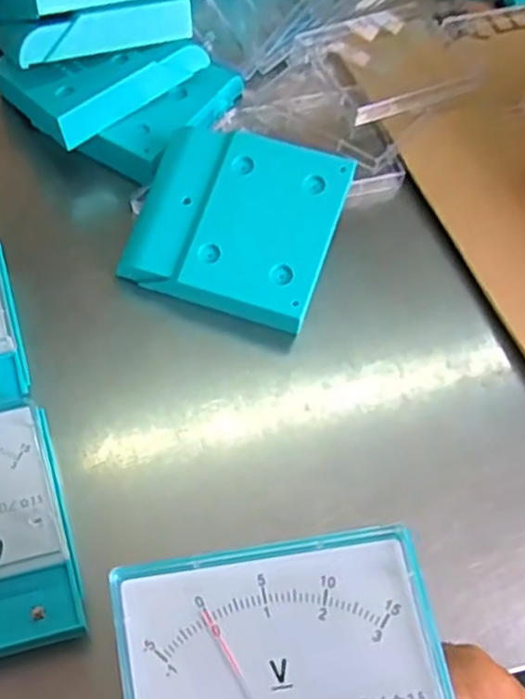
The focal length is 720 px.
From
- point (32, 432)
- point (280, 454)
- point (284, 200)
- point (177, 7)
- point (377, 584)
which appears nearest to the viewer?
point (377, 584)

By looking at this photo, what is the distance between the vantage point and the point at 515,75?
0.533m

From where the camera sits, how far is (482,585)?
0.356m

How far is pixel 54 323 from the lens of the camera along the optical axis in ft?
1.340

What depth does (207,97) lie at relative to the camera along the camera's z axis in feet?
1.620

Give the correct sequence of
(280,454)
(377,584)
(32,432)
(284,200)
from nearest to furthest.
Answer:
(377,584)
(32,432)
(280,454)
(284,200)

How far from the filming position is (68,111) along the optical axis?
44.0 cm

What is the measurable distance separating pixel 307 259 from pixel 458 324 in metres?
0.096

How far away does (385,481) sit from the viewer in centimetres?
37.5

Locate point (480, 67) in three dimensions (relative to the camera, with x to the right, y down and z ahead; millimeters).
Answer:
(141, -186, 532)

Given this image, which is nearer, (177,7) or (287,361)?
(287,361)

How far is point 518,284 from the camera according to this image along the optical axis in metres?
0.447

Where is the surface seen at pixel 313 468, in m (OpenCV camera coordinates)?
(0.025, 0.062, 0.372)

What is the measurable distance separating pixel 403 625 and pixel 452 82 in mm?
402

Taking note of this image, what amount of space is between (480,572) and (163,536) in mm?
154

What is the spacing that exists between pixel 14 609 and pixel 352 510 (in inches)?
6.67

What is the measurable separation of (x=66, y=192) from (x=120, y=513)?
238mm

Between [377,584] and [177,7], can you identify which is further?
[177,7]

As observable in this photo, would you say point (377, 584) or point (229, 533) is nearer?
point (377, 584)

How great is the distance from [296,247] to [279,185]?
0.129ft

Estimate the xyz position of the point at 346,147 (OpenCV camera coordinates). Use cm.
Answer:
(5.0, -12.6, 48.5)

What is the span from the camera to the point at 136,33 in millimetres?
467

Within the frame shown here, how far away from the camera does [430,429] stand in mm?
398
